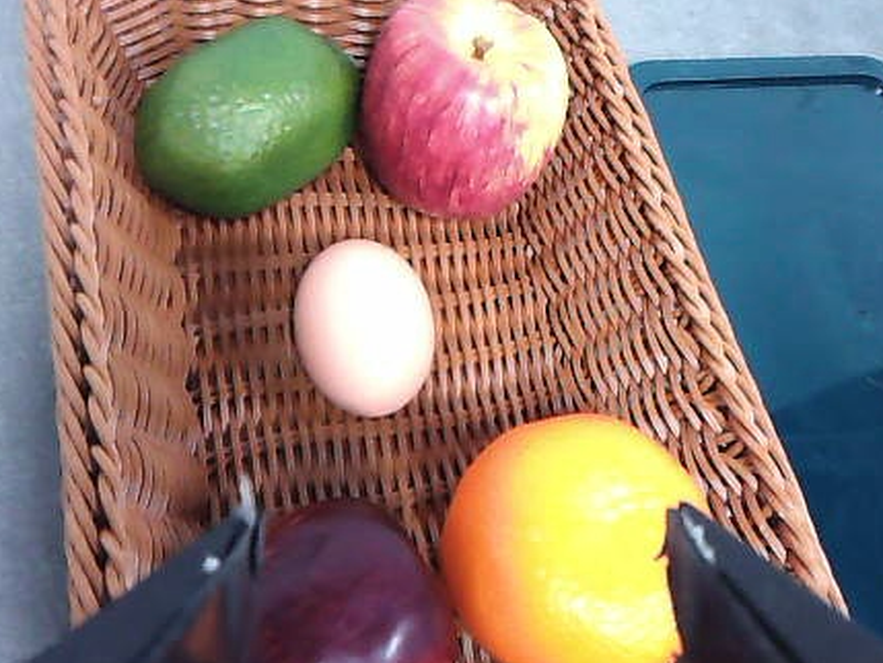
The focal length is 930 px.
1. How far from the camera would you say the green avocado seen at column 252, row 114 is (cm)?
Estimated at 29.1 centimetres.
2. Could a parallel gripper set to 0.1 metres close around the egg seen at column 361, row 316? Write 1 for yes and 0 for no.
1
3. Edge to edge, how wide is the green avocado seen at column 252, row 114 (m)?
I'd say 0.052 metres.
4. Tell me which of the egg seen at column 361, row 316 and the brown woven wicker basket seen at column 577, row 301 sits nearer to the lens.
Going with the egg.
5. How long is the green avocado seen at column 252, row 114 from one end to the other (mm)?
That's around 77 millimetres.
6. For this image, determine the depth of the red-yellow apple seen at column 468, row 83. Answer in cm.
That's 29.7 centimetres.
